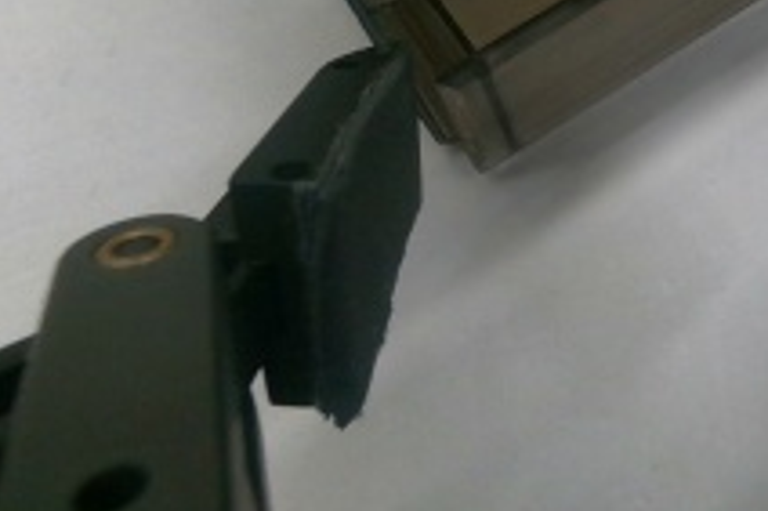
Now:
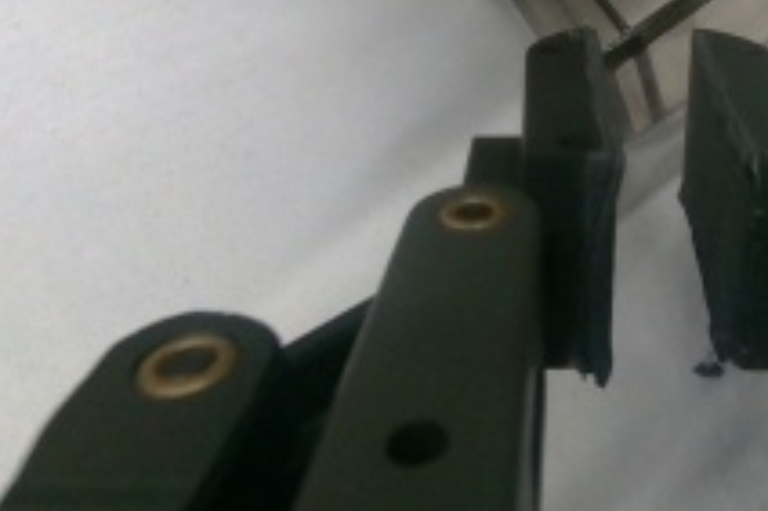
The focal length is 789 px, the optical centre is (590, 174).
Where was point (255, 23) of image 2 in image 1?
[195, 163]
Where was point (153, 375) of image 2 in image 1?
on the gripper
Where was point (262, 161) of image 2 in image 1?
hidden
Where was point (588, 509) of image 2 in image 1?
out of view
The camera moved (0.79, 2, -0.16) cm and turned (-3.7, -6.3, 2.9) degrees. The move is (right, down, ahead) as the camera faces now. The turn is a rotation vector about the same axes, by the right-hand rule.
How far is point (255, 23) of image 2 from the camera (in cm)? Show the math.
In image 1: (195, 163)
Lens distortion: small
Corrected for the turn = (195, 163) rotated by (3.7, 6.3, -2.9) degrees = (296, 131)
Shift in y = 131 - 23 = 108 px
Pixels from centre = 131 - 174 = -43 px
Depth = (focal length * move down - pixels from centre * move ahead) / shift = (789 * 2 - (-43) * (-0.16)) / 108 = (1578 - 6.88) / 108 = 1571.12 / 108 = 14.5 cm
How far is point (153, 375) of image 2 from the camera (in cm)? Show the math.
In image 1: it moves with the camera, so can't triangulate
Depth ≈ 6.1 cm
